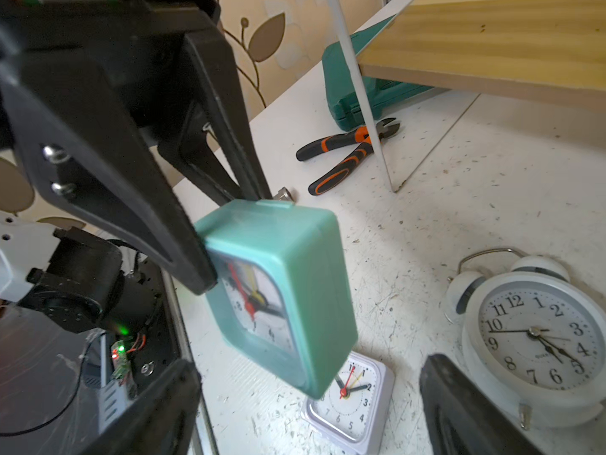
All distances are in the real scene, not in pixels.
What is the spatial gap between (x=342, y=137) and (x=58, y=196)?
1.172 ft

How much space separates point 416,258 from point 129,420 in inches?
10.64

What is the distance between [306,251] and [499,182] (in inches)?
11.56

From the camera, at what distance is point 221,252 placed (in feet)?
0.311

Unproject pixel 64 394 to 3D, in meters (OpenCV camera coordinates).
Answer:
(-0.321, 0.208, 0.392)

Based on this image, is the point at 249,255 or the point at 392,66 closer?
the point at 249,255

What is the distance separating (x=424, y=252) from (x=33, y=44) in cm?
29.7

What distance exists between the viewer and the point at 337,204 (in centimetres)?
36.6

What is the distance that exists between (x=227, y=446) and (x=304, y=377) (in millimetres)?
241

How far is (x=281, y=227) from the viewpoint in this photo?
90 mm

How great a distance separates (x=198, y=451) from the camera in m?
0.284

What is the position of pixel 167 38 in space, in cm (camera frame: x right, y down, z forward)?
(-4.8, -6.3, 9.9)

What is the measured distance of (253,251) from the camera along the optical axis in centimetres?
8.5

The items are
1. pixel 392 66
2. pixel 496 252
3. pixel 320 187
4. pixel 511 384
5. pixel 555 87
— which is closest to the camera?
pixel 555 87

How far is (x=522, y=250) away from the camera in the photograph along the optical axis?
25.0cm

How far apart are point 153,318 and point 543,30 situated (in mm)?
466

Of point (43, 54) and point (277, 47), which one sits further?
point (277, 47)

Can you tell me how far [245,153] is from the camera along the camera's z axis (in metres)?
0.113

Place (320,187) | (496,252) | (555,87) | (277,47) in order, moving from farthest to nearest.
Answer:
(277,47)
(320,187)
(496,252)
(555,87)

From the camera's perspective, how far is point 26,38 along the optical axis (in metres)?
0.073

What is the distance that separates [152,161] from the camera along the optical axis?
0.091 meters

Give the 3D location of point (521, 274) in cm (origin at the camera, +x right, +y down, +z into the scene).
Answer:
(15.5, 3.1, 20.2)

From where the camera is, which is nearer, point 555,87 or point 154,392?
point 154,392
